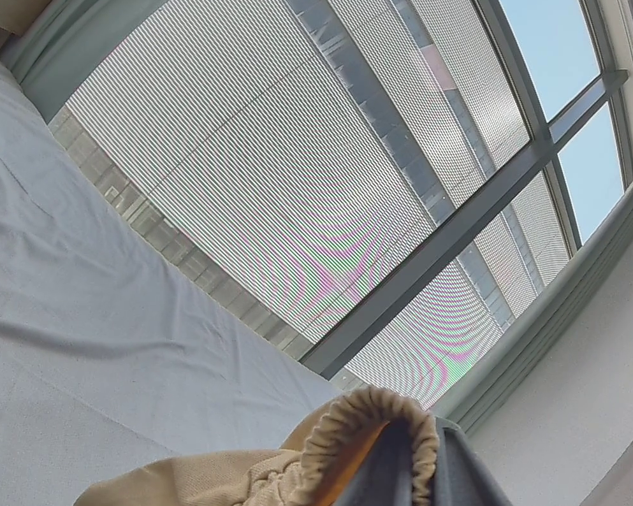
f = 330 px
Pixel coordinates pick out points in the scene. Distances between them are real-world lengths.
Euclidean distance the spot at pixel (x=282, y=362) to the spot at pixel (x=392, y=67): 3.9 feet
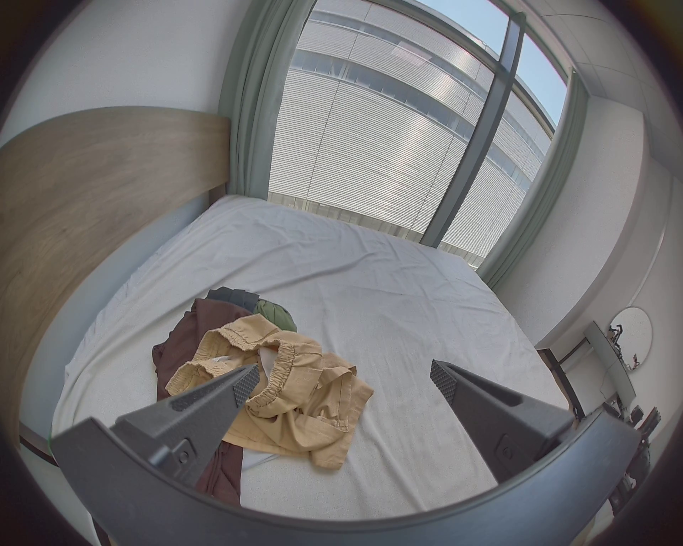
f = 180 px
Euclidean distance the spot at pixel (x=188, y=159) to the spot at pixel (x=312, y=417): 3.3 feet
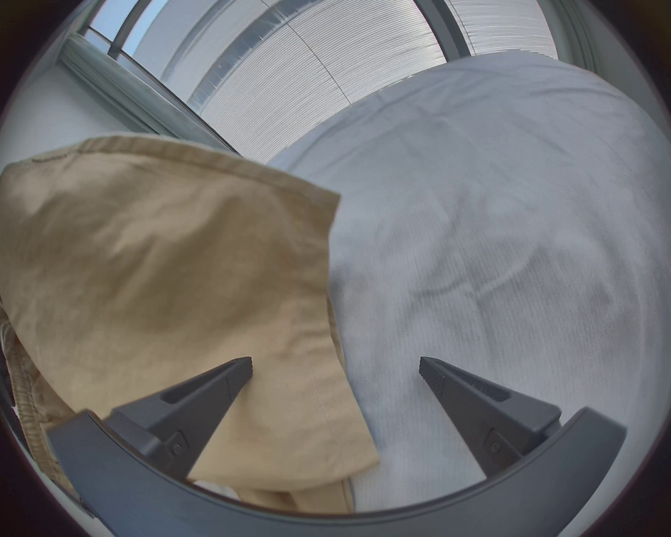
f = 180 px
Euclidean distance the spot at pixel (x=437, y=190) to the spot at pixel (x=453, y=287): 0.3 feet
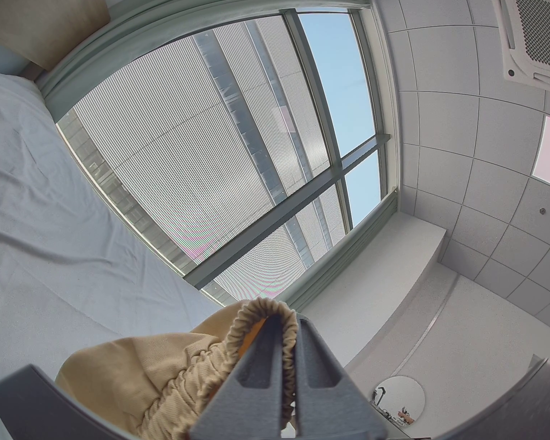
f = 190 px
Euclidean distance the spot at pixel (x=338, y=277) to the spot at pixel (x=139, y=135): 7.6 feet
